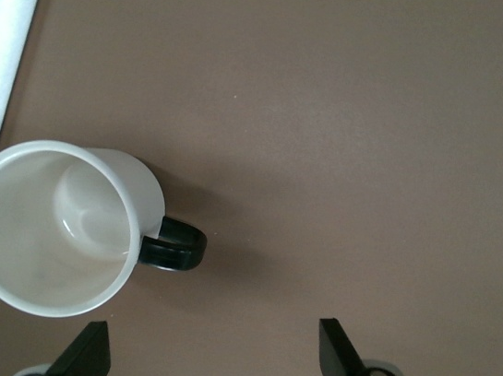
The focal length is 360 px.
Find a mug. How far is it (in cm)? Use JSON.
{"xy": [53, 226], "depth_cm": 26.5}
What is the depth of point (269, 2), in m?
0.250
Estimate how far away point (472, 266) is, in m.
0.268
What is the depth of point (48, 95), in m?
0.262
